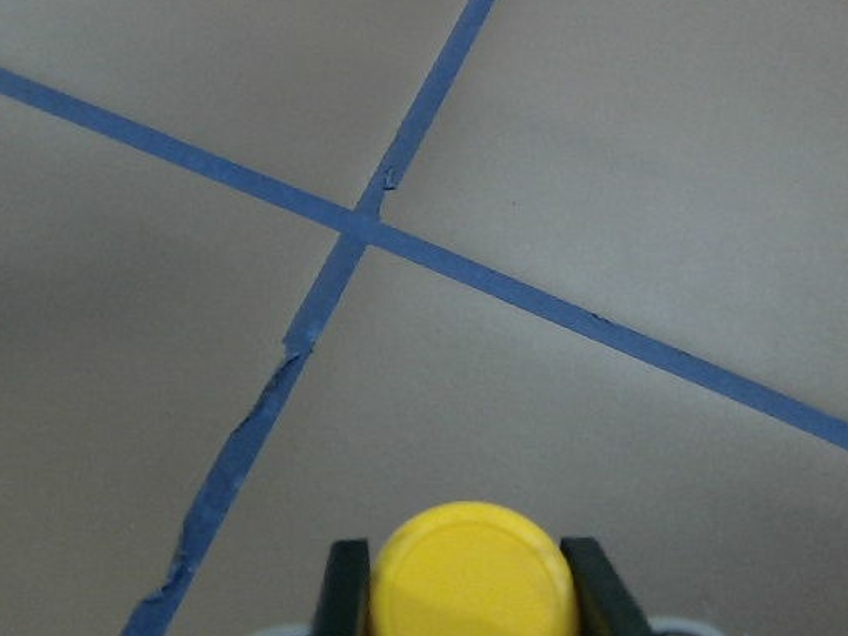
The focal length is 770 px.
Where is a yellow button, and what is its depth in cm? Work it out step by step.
Position in the image: (475, 620)
Opposite edges: (372, 605), (575, 605)
Apparent size = 575 − 372 = 203 px
Real size ≈ 3.6 cm
Depth = focal length × real size ÷ apparent size = 770 × 3.6 ÷ 203 = 13.7 cm
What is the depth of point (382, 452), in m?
0.235
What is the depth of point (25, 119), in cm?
27.1
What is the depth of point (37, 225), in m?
0.253
